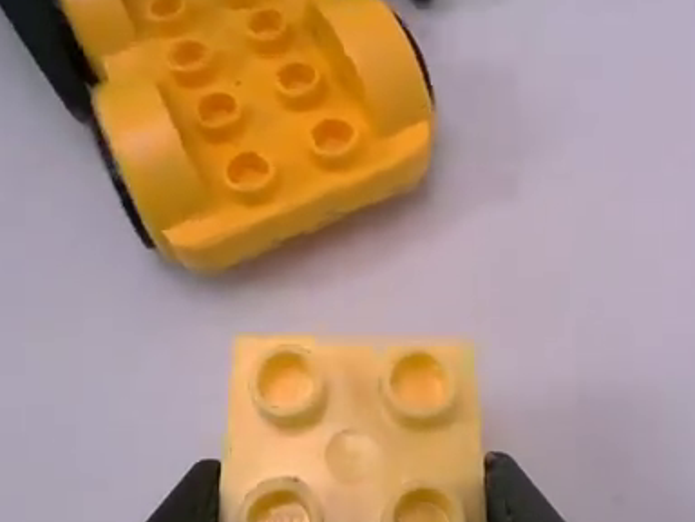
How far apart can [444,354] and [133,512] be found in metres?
0.064

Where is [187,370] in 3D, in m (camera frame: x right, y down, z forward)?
(-0.030, 0.020, 0.133)

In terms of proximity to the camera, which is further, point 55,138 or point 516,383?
point 55,138

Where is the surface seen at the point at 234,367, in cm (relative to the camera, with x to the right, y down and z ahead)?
(-1.5, 1.4, 9.4)

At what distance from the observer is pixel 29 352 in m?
0.137

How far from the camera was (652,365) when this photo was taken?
0.126 m

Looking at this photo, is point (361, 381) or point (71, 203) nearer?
point (361, 381)

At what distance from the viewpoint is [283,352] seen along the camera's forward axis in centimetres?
9.3

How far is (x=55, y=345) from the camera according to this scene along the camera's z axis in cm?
13.8

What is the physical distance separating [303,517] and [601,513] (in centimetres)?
5.6

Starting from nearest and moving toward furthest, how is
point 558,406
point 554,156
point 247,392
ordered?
point 247,392, point 558,406, point 554,156

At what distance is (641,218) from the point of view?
140 millimetres

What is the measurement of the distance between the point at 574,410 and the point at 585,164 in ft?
0.174

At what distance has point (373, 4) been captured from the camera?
13.0cm

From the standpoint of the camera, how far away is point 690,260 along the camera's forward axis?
13.5 centimetres

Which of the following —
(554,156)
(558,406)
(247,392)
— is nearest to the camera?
(247,392)

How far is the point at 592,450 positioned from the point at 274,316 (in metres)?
0.061

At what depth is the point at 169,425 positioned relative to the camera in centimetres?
12.8

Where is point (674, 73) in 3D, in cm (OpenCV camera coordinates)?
(7.3, -4.2, 15.7)

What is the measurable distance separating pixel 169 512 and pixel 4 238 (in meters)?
0.097

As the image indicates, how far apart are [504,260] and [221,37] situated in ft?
0.235

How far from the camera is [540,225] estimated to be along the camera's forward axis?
0.141 metres

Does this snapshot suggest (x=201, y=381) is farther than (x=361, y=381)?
Yes
